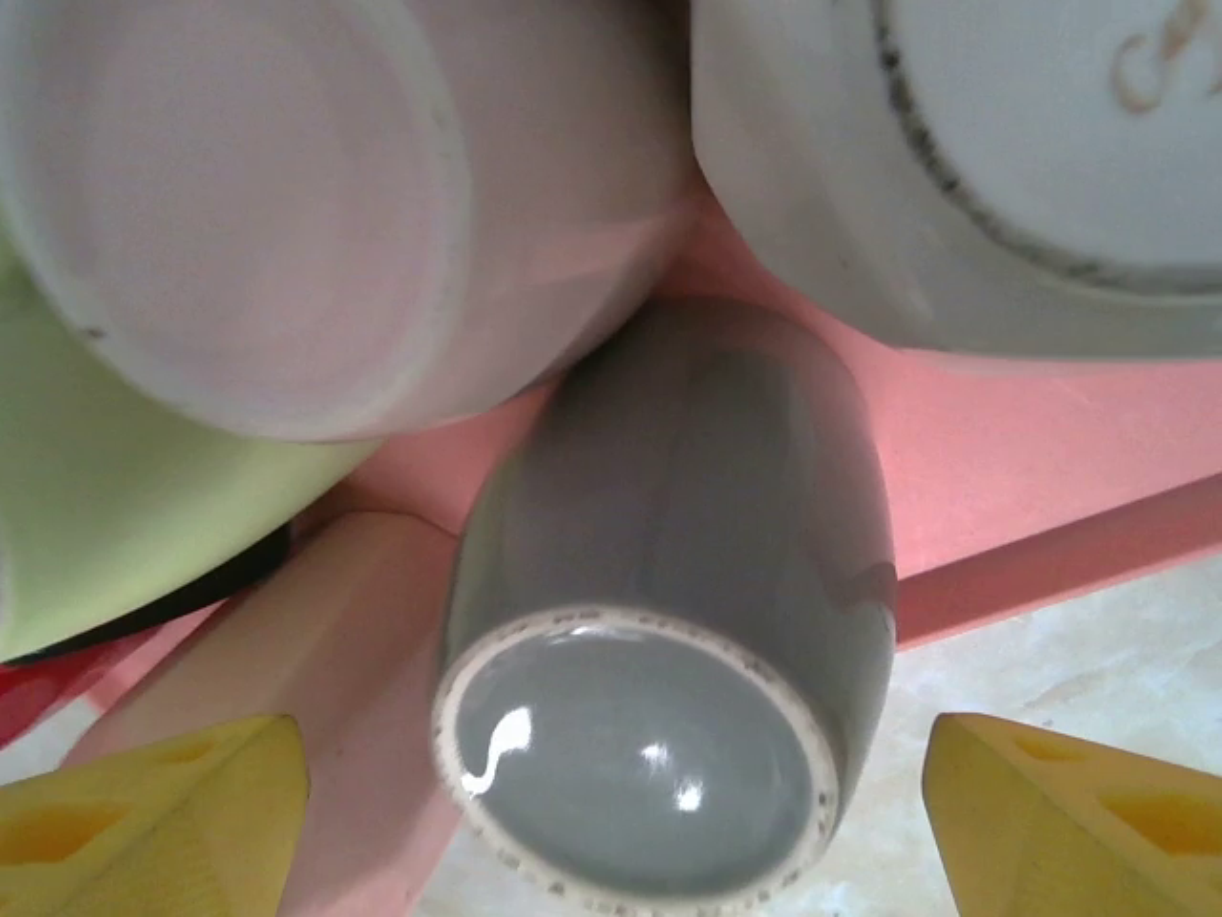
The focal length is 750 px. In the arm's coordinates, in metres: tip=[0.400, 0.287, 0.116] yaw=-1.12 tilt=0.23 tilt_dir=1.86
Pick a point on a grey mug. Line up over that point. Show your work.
Grey mug: at (669, 631)
Going straight down, the gripper lands at: (616, 750)
Error right in the image ≈ 0.006 m
Error up in the image ≈ 0.020 m
Image right, in the arm's axes = (cos(yaw), sin(yaw)) = (cos(-1.12), sin(-1.12)) = (0.436, -0.900)
Image up, in the arm's axes = (-sin(yaw), cos(yaw)) = (0.900, 0.436)
Move = error right · image right + error up · image up = 0.006 · (0.436, -0.900) + 0.020 · (0.900, 0.436) = (0.021, 0.003) m
Target = tip + move = (0.400, 0.287) + (0.021, 0.003) = (0.421, 0.290) m
Length of the move = √(0.021² + 0.003²) = 0.021 m
Lined up already (within 0.02 m)? 0.021 ≥ 0.02, so no
